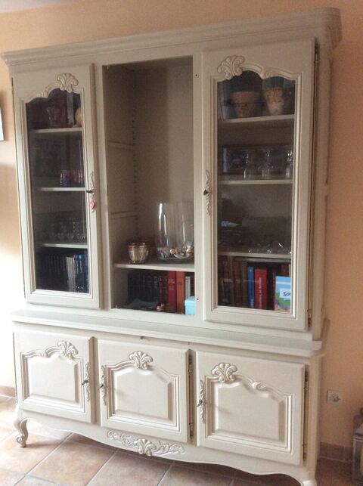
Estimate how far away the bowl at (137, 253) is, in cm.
236.1
